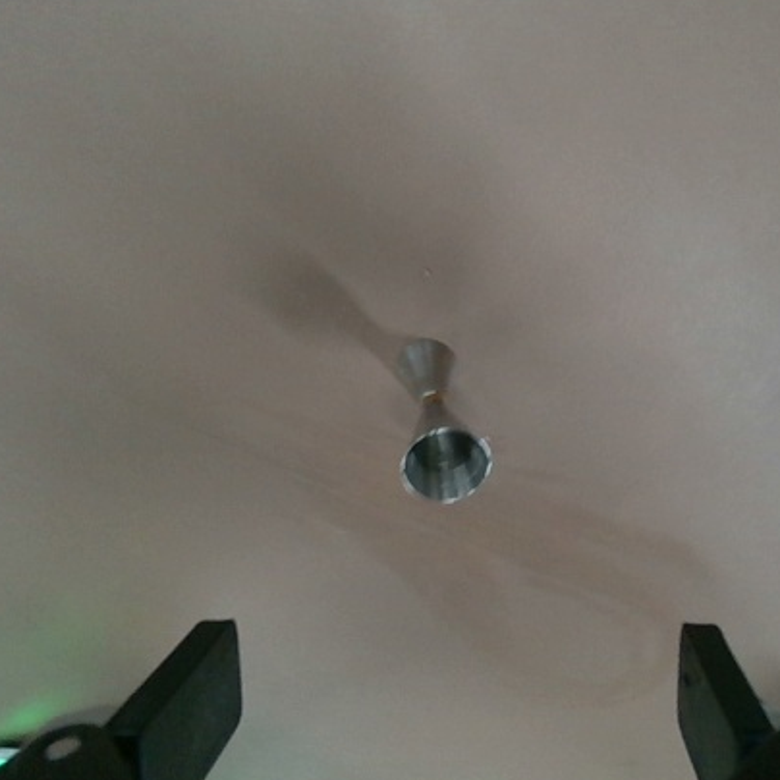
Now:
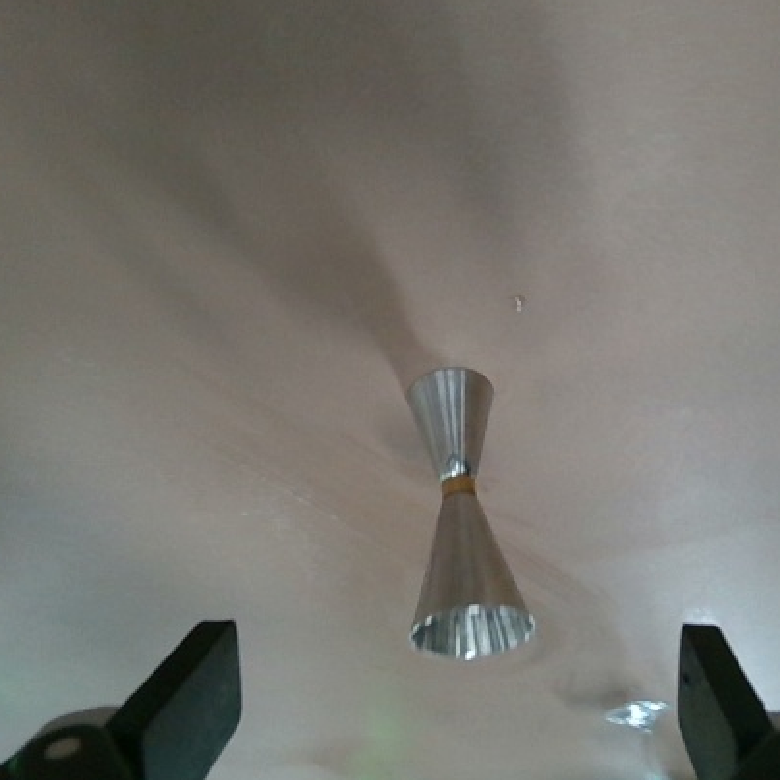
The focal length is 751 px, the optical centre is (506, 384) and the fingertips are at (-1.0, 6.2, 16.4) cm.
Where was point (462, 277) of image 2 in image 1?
[381, 266]
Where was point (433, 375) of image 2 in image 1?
[403, 352]
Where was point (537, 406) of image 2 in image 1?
[491, 353]
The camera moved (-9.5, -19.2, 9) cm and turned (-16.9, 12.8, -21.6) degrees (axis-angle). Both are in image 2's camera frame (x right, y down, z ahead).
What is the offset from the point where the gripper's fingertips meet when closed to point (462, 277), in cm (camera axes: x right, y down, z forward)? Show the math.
In image 1: (381, 266)
Lens distortion: small
Corrected for the turn = (381, 266) rotated by (16.9, -12.8, 21.6) degrees = (287, -72)
Parallax in y = -72 - 277 = -349 px
Pixels from centre = -72 - 384 = -456 px
Depth = (focal length × move down - pixels from centre × move ahead) / parallax = (751 × (-19.2) - (-456) × 9) / (-349) = (-14419.2 - (-4104)) / (-349) = -10315.2 / (-349) = 29.6 cm
Right of the camera = (x - centre x) × depth / focal length = (462 - 506) × 29.6 / 751 = -1.7 cm
Down from the camera = (y - centre y) × depth / focal length = (277 - 384) × 29.6 / 751 = -4.2 cm
From the fingertips = (right, down, depth) - fingertips = (-1.7, -4.2, 29.6) - (-1.0, 6.2, 16.4) = (-0.7, -10.4, 13.2) cm
If I closed now, would that point be between the fingertips? no
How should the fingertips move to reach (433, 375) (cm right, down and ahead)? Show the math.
In image 1: (403, 352)
Lens distortion: small
Corrected for the turn = (403, 352) rotated by (16.9, -12.8, 21.6) degrees = (280, 41)
Parallax in y = 41 - 375 = -334 px
Pixels from centre = 41 - 384 = -343 px
Depth = (focal length × move down - pixels from centre × move ahead) / parallax = (751 × (-19.2) - (-343) × 9) / (-334) = (-14419.2 - (-3087)) / (-334) = -11332.2 / (-334) = 33.9 cm
Right of the camera = (x - centre x) × depth / focal length = (433 - 506) × 33.9 / 751 = -3.3 cm
Down from the camera = (y - centre y) × depth / focal length = (375 - 384) × 33.9 / 751 = -0.4 cm
From the fingertips = (right, down, depth) - fingertips = (-3.3, -0.4, 33.9) - (-1.0, 6.2, 16.4) = (-2.3, -6.6, 17.5) cm
If I closed now, would that point be between the fingertips? no
